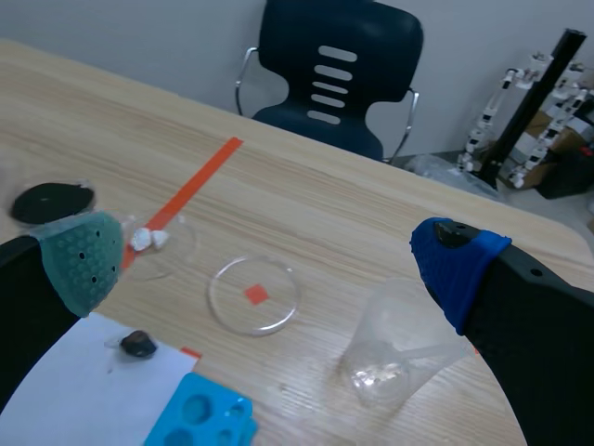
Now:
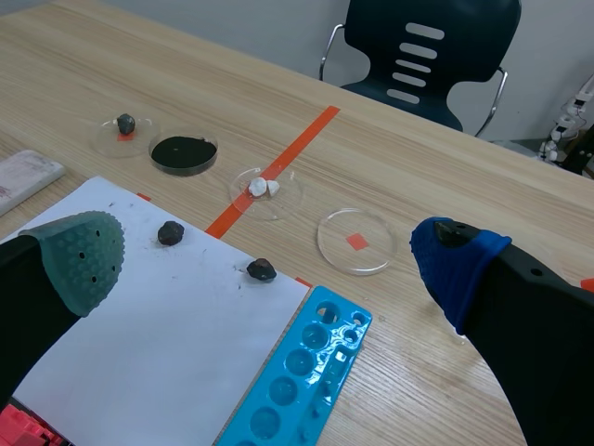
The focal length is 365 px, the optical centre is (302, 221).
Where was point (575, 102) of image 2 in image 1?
[483, 117]
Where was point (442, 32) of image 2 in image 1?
[354, 55]
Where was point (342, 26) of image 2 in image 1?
[255, 49]
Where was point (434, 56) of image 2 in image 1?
[350, 77]
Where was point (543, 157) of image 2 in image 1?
[461, 168]
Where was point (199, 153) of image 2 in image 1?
[71, 203]
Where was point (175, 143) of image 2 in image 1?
[45, 192]
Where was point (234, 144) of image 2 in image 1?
[117, 188]
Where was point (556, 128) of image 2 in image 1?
[469, 141]
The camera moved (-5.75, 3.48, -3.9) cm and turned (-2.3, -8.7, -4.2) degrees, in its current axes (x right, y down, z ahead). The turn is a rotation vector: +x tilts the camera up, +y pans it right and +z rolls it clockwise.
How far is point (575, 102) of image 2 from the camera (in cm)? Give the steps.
In image 1: (483, 117)
Lens distortion: small
Without the rotation = (483, 117) rotated by (2.3, 8.7, 4.2) degrees = (570, 107)
Parallax in x = 570 − 575 = -5 px, too small to triangulate
Depth by eye ≈ 151.8 cm
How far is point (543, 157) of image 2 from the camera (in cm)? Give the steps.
In image 1: (461, 168)
Lens distortion: small
Without the rotation = (461, 168) rotated by (2.3, 8.7, 4.2) degrees = (538, 163)
Parallax in y = 163 − 157 = 6 px, too small to triangulate
Depth by eye ≈ 166.6 cm
